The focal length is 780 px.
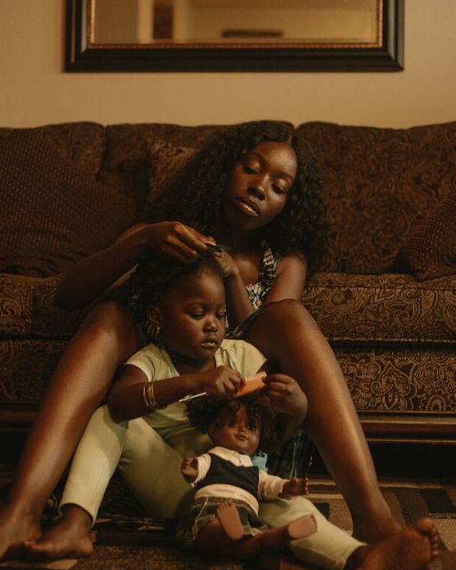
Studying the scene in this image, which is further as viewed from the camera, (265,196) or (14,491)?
(265,196)

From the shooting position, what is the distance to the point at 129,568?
49.0 inches

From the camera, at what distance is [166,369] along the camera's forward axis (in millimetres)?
1458

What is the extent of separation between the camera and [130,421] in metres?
1.42

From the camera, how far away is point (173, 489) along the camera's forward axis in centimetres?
141

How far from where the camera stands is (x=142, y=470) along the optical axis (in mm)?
1408

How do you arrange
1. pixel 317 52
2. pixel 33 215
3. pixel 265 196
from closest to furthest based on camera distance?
pixel 265 196, pixel 33 215, pixel 317 52

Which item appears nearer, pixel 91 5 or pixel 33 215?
pixel 33 215

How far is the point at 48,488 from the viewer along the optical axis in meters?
1.30

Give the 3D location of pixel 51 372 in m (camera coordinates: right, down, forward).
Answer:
(-0.43, 0.21, 1.92)

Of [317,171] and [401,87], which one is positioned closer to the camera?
[317,171]

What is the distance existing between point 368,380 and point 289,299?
18.8 inches

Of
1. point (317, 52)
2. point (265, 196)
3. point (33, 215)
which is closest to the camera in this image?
point (265, 196)

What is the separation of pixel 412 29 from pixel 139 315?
1.99m

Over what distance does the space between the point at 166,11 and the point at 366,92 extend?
83 centimetres

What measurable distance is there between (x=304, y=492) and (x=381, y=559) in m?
0.17

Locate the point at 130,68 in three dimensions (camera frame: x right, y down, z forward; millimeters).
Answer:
(-381, -848, 3051)

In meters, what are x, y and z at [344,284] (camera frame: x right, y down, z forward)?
(0.28, 0.00, 1.90)

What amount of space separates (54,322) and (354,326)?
726 millimetres

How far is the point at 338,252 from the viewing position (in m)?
2.39

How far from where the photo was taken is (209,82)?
304 centimetres

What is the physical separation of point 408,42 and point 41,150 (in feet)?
4.79

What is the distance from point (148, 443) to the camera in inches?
55.4
